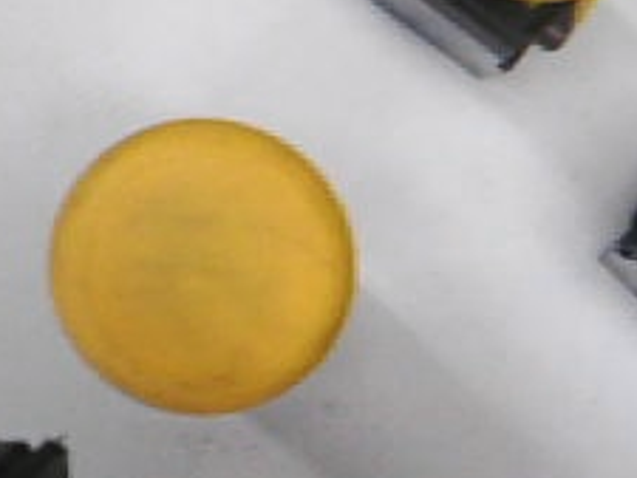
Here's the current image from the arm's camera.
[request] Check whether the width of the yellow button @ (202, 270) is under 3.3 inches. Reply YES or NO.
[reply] YES
